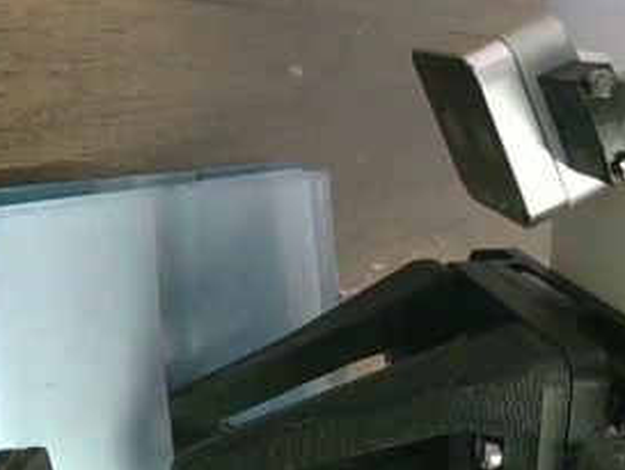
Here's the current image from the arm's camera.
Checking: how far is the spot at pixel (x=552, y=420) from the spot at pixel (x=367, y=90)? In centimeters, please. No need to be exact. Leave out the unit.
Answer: 20
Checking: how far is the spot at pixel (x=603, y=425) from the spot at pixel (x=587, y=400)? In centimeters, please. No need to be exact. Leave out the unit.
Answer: 1
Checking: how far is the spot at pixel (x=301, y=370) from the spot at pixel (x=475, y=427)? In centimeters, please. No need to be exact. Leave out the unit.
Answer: 5
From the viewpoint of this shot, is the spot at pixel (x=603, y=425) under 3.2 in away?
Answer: No
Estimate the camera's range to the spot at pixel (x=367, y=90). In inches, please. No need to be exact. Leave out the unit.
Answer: 14
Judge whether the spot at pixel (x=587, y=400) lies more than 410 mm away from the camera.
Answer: No
